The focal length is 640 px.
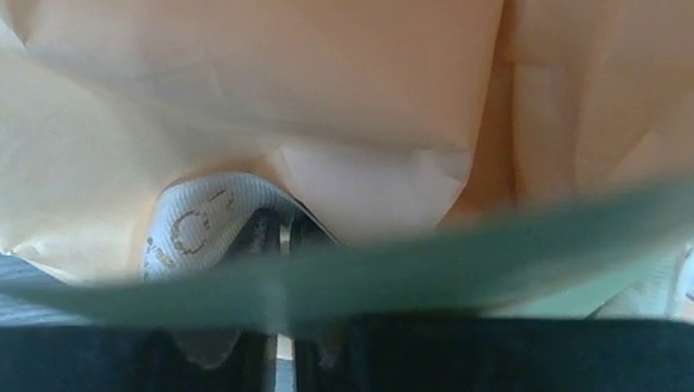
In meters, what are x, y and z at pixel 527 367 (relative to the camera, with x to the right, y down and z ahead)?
(0.009, 0.009, 0.034)

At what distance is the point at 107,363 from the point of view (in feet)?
0.107

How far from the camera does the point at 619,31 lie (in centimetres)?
16.5

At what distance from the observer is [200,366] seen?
0.042 meters

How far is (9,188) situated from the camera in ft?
0.458

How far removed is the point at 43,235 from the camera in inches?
5.72

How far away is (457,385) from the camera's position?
3.3cm

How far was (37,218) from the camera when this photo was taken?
143 mm

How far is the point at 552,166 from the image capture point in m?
0.164

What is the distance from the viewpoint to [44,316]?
0.153 m
